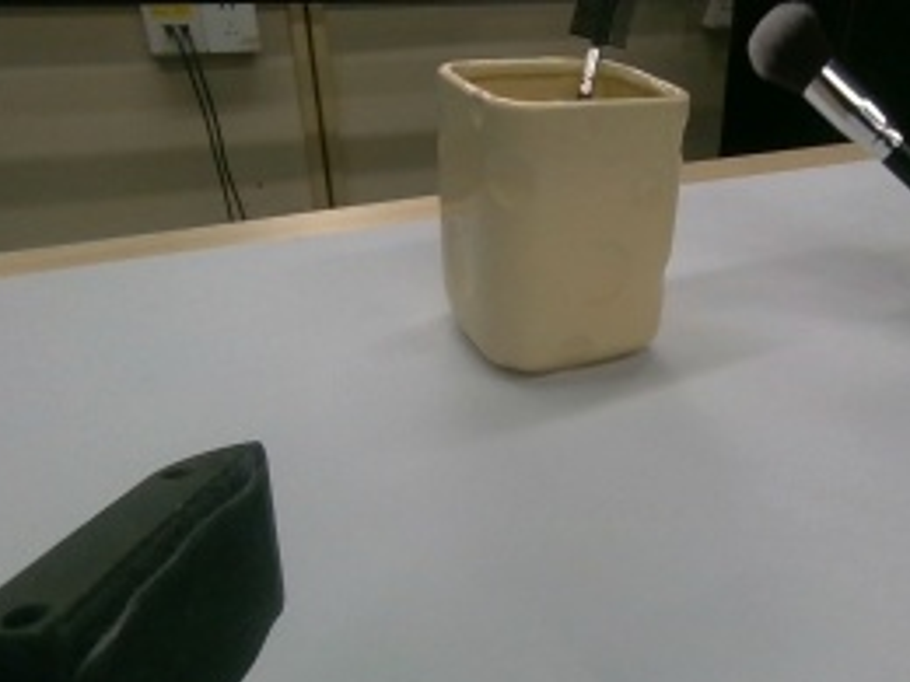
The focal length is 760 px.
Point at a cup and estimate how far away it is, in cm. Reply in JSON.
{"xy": [558, 162], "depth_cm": 26.2}
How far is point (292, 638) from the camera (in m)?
0.203
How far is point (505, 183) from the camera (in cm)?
26.5
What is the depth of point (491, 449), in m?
0.274
